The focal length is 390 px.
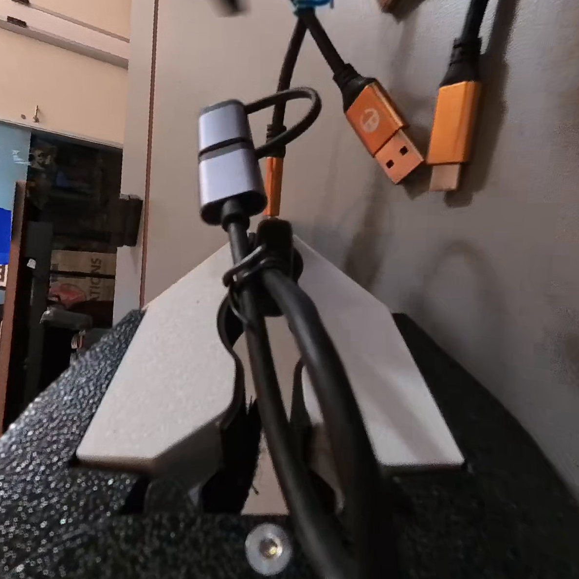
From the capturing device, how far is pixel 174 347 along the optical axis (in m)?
0.08

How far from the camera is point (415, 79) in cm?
12.5

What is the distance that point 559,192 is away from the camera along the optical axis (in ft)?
0.30

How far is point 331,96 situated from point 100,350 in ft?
0.44

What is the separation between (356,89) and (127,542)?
127 millimetres

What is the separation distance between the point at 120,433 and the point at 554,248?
3.82 inches

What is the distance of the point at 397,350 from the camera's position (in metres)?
0.09

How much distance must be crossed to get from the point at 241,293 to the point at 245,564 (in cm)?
5.1

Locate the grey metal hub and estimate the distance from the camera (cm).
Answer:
(227, 158), 9.9 cm

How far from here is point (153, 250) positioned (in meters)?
0.38

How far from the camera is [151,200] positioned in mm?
402

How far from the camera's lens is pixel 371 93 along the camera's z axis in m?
0.12

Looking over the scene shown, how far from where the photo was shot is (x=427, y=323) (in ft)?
0.38

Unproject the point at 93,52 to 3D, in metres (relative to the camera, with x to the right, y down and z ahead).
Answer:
(-2.009, -2.406, 3.759)

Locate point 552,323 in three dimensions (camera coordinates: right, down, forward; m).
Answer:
(0.057, 0.007, 0.091)
